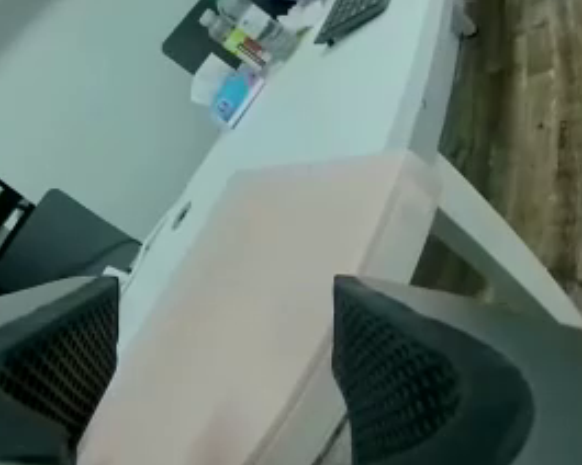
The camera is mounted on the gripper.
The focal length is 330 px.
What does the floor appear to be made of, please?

Wood or wood-look planks

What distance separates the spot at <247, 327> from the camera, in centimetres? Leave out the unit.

19.3

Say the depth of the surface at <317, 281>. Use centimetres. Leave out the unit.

16.9

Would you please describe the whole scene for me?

A gripper with dark, textured fingers is in front of a white desk, with a pale, box-like surface between its fingers. Further along the desk are clear bottles, a blue and white tissue box and a dark keyboard. A plain pale wall is on one side, and a brown wood-look floor is visible on the other.

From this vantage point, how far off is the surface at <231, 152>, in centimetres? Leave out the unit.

58.8

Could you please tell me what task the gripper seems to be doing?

Possibly approaching the pale, box-like object

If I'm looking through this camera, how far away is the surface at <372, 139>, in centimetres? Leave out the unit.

25.8

